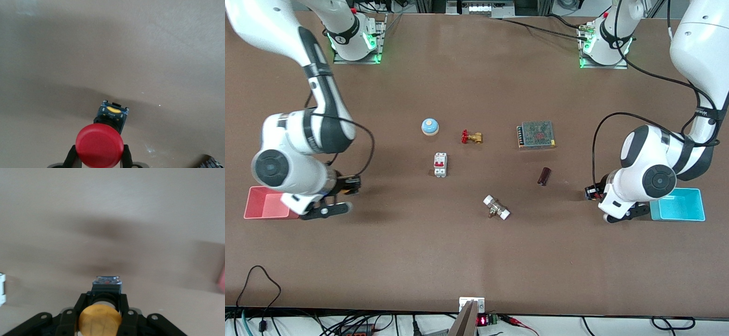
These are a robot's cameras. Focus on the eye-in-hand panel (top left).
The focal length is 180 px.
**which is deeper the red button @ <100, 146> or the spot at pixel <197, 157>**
The spot at pixel <197, 157>, by depth.

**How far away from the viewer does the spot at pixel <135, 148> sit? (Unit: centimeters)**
The camera is 25.3 centimeters from the spot at pixel <135, 148>.

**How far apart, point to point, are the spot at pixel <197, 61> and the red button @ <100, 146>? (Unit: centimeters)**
Straight line: 15.2 centimeters.

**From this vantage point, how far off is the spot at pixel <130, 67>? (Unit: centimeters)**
21.7 centimeters or so.

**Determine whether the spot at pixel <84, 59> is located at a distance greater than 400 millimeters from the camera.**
no

